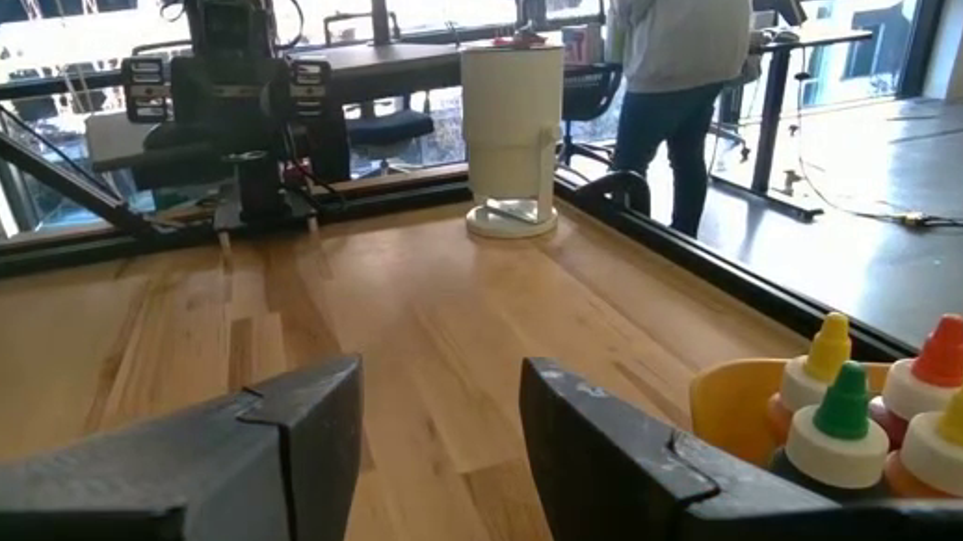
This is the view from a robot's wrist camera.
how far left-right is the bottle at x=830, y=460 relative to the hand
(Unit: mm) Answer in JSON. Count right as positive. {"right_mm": 127}
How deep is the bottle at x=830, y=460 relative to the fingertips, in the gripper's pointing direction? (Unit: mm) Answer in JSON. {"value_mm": 61}
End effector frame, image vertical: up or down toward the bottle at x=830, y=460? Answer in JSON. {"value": "down"}
